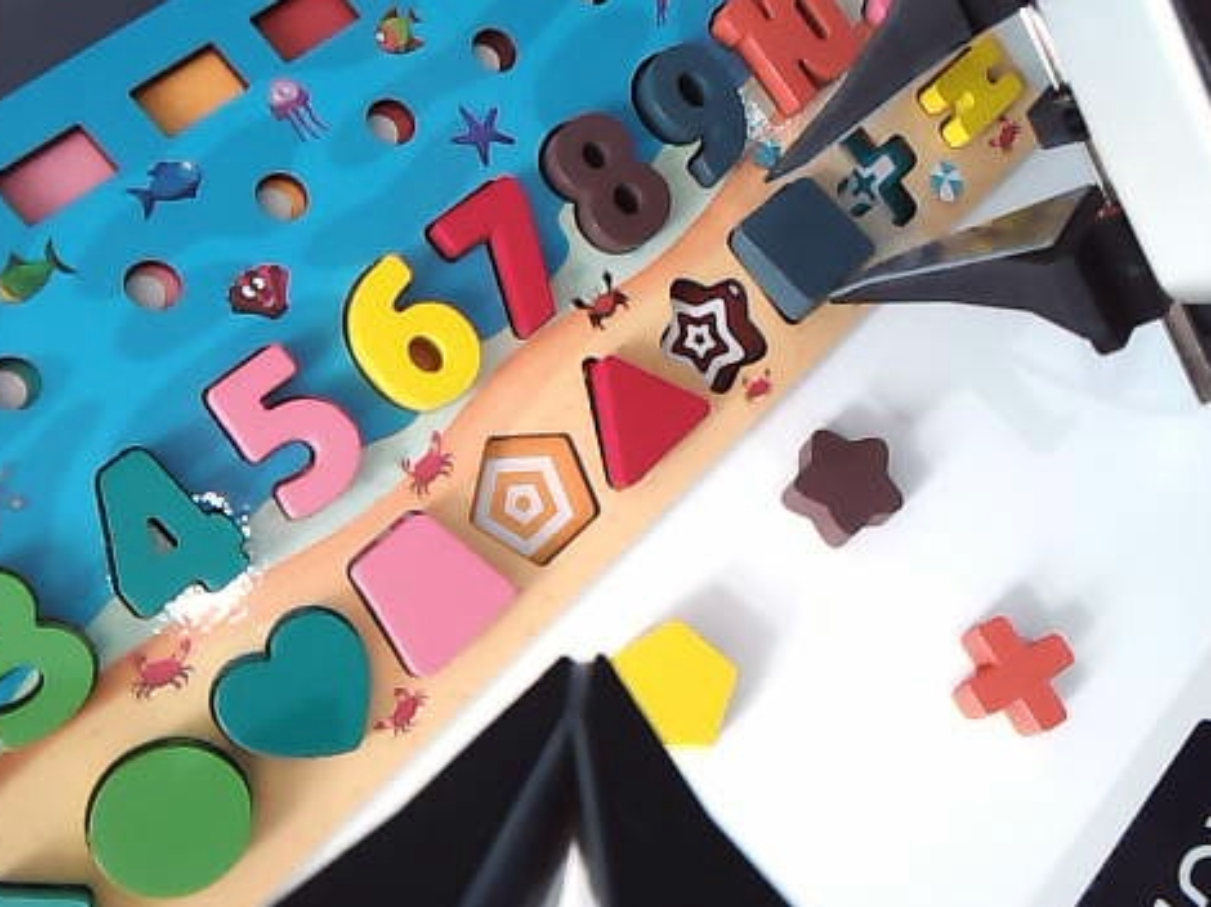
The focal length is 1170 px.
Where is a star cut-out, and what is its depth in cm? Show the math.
Pixel: (841, 488)
Opposite edges: (805, 447), (888, 520)
Apparent size = √((888 - 805)² + (520 - 447)²) = 111 px
Real size ≈ 3.2 cm
Distance = focal length × real size / apparent size = 1170 × 3.2 / 111 = 33.7 cm
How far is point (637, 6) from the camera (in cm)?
34.3
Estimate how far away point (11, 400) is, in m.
0.27
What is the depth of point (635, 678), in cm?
30.6
